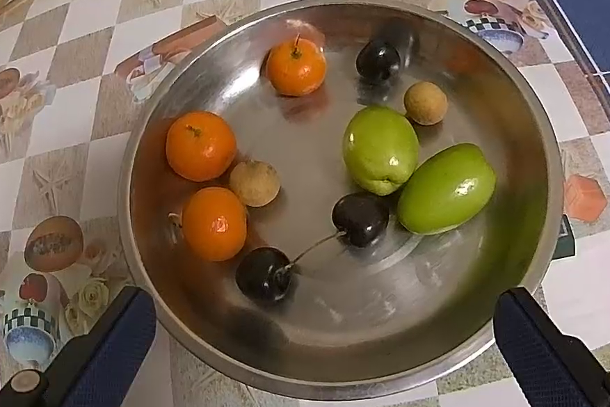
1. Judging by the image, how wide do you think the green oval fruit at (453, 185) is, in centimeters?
Approximately 3.4 centimeters.
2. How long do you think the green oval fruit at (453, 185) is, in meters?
Approximately 0.052 meters.
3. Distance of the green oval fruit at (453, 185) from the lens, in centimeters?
Approximately 19.4 centimeters.
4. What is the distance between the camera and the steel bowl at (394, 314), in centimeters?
Approximately 20.1 centimeters.
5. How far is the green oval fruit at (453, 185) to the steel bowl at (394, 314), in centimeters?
Approximately 6.9 centimeters.
